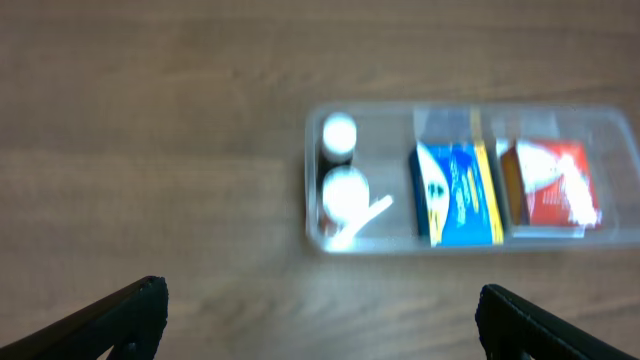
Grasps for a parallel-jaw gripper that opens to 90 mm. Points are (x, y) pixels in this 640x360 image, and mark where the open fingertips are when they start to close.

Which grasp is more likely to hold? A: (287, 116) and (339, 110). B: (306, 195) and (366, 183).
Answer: B

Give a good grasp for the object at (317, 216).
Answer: [[294, 183], [385, 188]]

